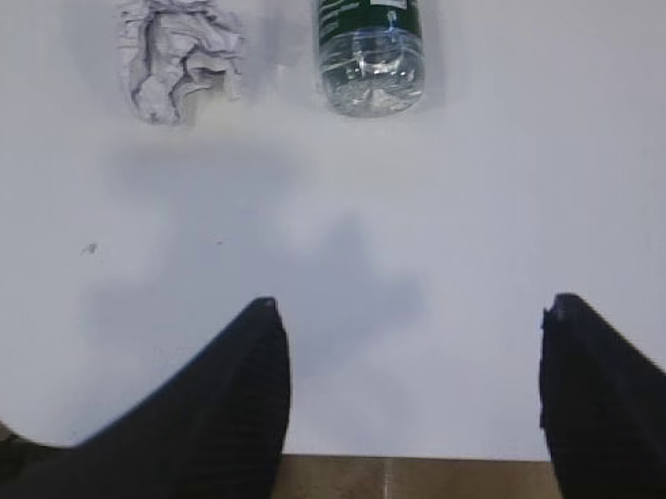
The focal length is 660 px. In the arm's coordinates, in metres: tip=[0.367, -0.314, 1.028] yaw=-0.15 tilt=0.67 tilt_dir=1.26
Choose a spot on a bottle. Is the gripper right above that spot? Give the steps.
Bottle: pixel (368, 6)
Going straight down, the gripper lands at: (348, 328)
Error right in the picture: about 0.007 m
Error up in the picture: about 0.170 m
Picture right, in the arm's axes = (cos(yaw), sin(yaw)) = (cos(-0.15), sin(-0.15)) = (0.989, -0.149)
Picture up, in the arm's axes = (-sin(yaw), cos(yaw)) = (0.149, 0.989)
Move = error right * picture right + error up * picture up = 0.007 * (0.989, -0.149) + 0.170 * (0.149, 0.989) = (0.032, 0.167) m
New position = tip + move = (0.367, -0.314) + (0.032, 0.167) = (0.399, -0.147) m
Length of the move = sqrt(0.032^2 + 0.167^2) = 0.170 m
Lined up (within 0.02 m)? 0.170 >= 0.02, so no
